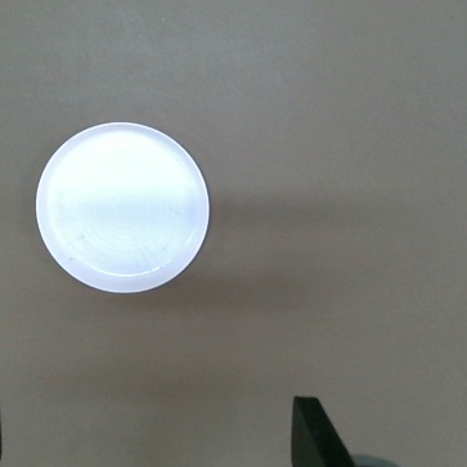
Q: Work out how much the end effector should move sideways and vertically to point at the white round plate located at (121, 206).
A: 5.3 centimetres left; 3.8 centimetres up
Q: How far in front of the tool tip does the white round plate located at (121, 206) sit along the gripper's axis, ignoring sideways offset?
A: 38.8 centimetres
